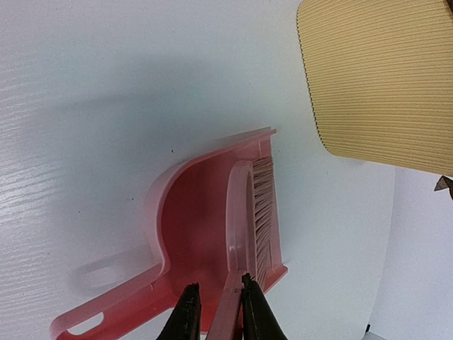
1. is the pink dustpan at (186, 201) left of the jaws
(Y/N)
Y.
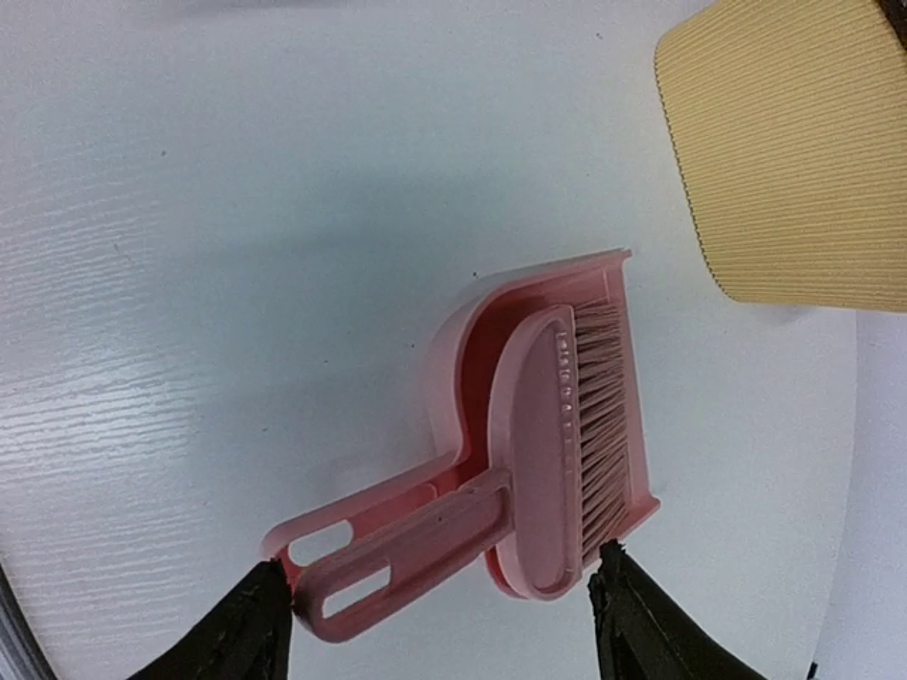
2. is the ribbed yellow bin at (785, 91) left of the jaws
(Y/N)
N.
